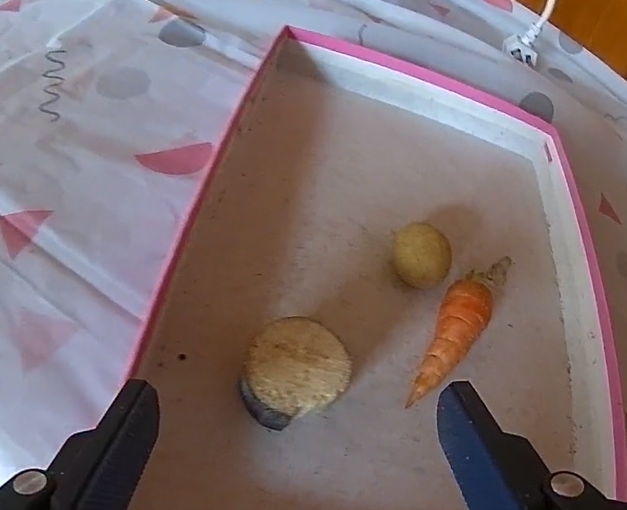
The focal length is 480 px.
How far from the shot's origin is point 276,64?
26.1 centimetres

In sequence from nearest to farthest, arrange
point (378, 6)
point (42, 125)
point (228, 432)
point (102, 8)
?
point (228, 432)
point (42, 125)
point (102, 8)
point (378, 6)

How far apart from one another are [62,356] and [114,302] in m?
0.029

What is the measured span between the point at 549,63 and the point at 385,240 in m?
0.353

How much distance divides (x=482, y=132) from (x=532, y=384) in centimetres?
16.4

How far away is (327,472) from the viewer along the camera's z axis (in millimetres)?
152

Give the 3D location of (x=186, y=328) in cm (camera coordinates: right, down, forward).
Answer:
(-4.6, 2.7, 16.7)

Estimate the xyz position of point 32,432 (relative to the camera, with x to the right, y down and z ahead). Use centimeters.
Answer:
(-9.5, 6.0, 13.3)

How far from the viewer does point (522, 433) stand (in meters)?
0.179

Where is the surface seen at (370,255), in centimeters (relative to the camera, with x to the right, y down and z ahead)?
(2.5, 0.0, 21.0)

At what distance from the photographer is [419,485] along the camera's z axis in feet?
0.513

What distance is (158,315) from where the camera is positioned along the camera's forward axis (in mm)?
145

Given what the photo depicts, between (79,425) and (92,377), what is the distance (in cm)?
1.8

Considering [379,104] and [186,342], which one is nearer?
[186,342]

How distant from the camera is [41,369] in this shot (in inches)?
5.71

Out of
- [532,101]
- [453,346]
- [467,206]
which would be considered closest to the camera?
[453,346]

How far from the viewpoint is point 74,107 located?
221 millimetres

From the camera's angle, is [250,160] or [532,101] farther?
[532,101]

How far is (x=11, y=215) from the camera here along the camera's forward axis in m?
0.174

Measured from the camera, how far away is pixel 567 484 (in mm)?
70

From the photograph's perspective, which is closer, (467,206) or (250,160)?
(250,160)

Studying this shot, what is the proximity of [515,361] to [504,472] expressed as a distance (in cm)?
13.4

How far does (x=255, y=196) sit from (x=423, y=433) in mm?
124
